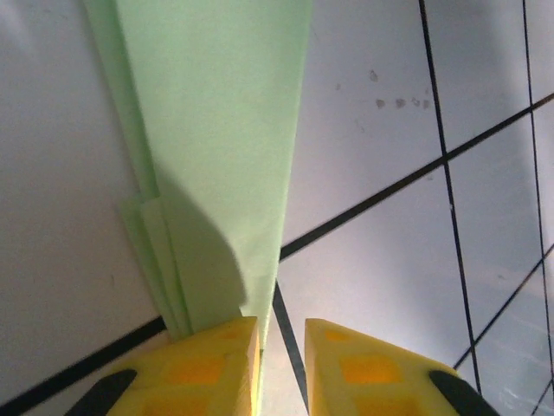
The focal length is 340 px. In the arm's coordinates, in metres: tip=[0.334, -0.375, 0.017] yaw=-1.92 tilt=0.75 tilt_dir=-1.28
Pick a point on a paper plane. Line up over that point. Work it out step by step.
Paper plane: pixel (216, 129)
Going straight down, the gripper lands at: (266, 327)
Error right in the picture ≈ -0.016 m
Error up in the picture ≈ 0.055 m
Picture right, in the arm's axes = (cos(yaw), sin(yaw)) = (cos(-1.92), sin(-1.92)) = (-0.342, -0.940)
Picture up, in the arm's axes = (-sin(yaw), cos(yaw)) = (0.940, -0.342)
Move = error right · picture right + error up · picture up = -0.016 · (-0.342, -0.940) + 0.055 · (0.940, -0.342) = (0.057, -0.004) m
Target = tip + move = (0.334, -0.375) + (0.057, -0.004) = (0.391, -0.379) m
Length of the move = √(0.057² + (-0.004)²) = 0.057 m
Already lined up (within 0.02 m)? 0.057 ≥ 0.02, so no
